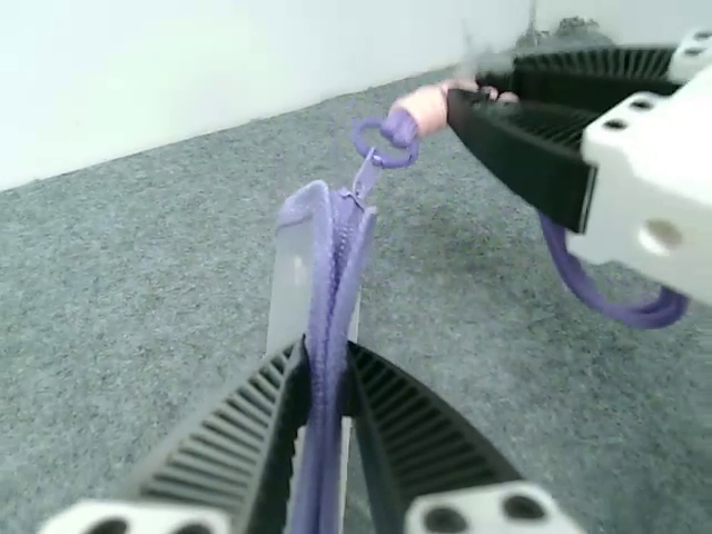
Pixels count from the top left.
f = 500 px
- Can you tell me whether pixel (49, 231) or pixel (622, 438) is closer to the camera?
A) pixel (49, 231) B) pixel (622, 438)
- B)
- Report the depth value at pixel (510, 416).
A) 0.71 m B) 3.01 m C) 0.34 m D) 1.46 m
- C)
- is pixel (48, 395) further away than 0.2 m from cam
A) No B) Yes
- B)
- Which has the larger depth value, pixel (124, 73) or pixel (571, 198)?
A) pixel (124, 73) B) pixel (571, 198)
- A)
- Guess how far pixel (508, 451) is from the lens.
A) 0.15 m B) 0.33 m
- B)
